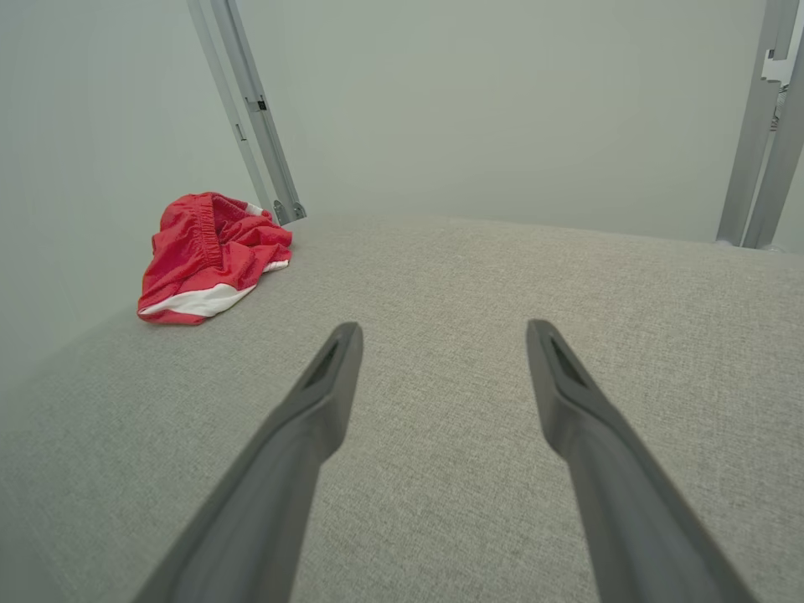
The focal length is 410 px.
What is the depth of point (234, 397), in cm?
29.8
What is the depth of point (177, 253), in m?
0.434
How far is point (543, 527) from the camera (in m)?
0.188
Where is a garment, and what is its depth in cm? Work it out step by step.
Pixel: (208, 255)
Edges: (152, 250), (261, 275)
Size in pixels = √((261 - 152)² + (275 - 250)²) = 112 px
Actual size ≈ 11.9 cm
Distance from the camera = focal length × actual size / size in pixels = 410 × 11.9 / 112 = 43.6 cm
